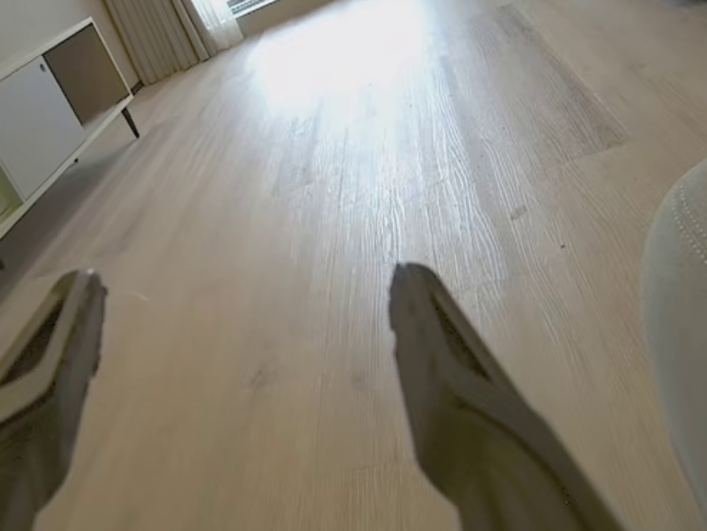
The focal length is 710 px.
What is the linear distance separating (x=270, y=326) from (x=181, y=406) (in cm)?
19.7

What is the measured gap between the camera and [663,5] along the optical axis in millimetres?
1718

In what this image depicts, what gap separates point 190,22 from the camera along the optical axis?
11.126ft

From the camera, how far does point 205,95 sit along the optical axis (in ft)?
9.149

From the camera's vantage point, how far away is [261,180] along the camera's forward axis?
176.7 cm

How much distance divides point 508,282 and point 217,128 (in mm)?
1480

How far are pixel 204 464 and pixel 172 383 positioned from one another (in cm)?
22.1

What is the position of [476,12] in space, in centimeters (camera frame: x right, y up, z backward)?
(39.2, 80.7, -227.8)

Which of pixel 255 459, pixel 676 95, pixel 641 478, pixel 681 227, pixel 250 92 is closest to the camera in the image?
pixel 681 227

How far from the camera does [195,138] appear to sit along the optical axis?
91.13 inches

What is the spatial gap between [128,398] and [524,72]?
1.146 m

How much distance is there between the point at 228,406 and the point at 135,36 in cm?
289.0

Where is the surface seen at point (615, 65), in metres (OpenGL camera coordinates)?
(0.537, 0.416, -1.530)

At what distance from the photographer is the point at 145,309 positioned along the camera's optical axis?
1423 millimetres

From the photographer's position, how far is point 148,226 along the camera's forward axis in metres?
1.802

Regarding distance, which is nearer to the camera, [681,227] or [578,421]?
[681,227]

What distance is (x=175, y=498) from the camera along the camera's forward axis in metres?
0.942

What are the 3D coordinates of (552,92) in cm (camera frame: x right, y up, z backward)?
(41.2, 36.3, -153.7)

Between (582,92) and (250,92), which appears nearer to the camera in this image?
(582,92)

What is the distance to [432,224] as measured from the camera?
127.4cm

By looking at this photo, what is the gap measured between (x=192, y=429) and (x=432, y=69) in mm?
1291

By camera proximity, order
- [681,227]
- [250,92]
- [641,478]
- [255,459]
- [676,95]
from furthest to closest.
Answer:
1. [250,92]
2. [676,95]
3. [255,459]
4. [641,478]
5. [681,227]
